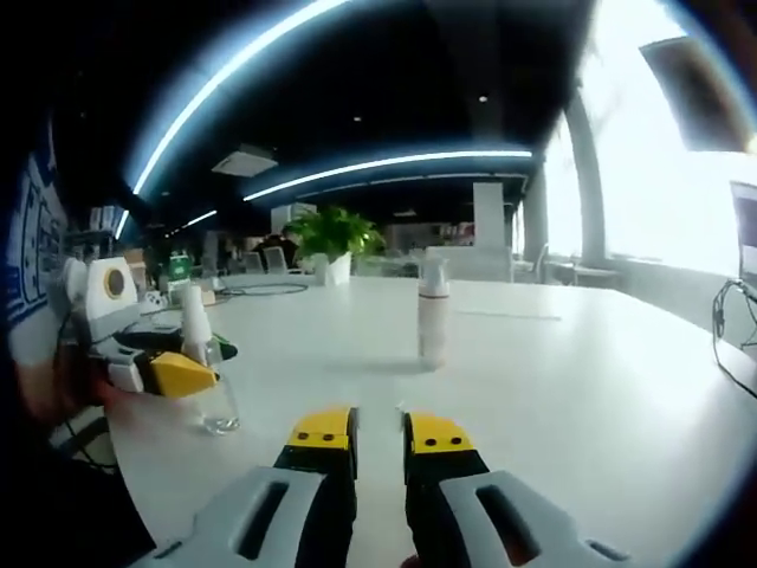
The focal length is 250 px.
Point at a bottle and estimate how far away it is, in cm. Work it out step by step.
Location: (432, 284)
Edge pixels: (419, 312), (449, 312)
Size in pixels = 449 - 419 = 30 px
Real size ~ 3.2 cm
Depth = focal length * real size / size in pixels = 250 * 3.2 / 30 = 26.7 cm
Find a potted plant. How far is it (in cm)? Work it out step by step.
Location: (332, 233)
Edge pixels: (311, 256), (366, 220)
Size in pixels = sqrt((366 - 311)**2 + (256 - 220)**2) = 66 px
Real size ~ 25.0 cm
Depth = focal length * real size / size in pixels = 250 * 25.0 / 66 = 94.7 cm
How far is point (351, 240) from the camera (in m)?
0.919
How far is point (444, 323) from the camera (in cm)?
26.3
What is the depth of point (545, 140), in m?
2.712
